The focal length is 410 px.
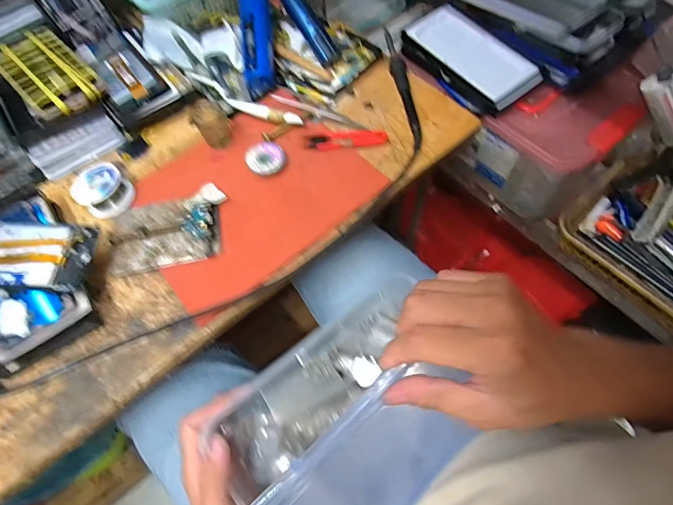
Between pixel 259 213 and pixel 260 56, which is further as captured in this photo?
pixel 260 56

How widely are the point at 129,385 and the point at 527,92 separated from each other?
57.1 cm

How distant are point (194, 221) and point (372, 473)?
30.3 centimetres

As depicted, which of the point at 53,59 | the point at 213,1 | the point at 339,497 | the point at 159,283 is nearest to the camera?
the point at 339,497

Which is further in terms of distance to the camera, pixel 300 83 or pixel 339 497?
pixel 300 83

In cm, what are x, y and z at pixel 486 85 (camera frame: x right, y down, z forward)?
(20.3, -22.5, 55.0)

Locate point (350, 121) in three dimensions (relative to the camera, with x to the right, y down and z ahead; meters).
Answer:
(0.018, -0.160, 0.495)

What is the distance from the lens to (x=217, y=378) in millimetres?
446

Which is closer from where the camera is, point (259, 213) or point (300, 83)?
point (259, 213)

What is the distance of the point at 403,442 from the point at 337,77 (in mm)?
432

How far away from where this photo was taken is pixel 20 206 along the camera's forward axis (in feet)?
1.432

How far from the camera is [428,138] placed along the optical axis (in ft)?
1.596

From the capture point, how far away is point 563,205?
22.85 inches

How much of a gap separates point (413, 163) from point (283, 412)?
304 millimetres

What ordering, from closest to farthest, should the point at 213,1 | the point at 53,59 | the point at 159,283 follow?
the point at 159,283, the point at 53,59, the point at 213,1

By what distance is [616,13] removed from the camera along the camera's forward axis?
501 millimetres

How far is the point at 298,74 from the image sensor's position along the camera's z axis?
531 mm

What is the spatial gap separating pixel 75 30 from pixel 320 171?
380 millimetres

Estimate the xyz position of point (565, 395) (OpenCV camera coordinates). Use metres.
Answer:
(0.137, 0.086, 0.244)

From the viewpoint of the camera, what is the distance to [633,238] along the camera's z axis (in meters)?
0.533

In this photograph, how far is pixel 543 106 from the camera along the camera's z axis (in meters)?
0.528

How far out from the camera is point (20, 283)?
0.387 meters

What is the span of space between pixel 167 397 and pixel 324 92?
0.399 meters
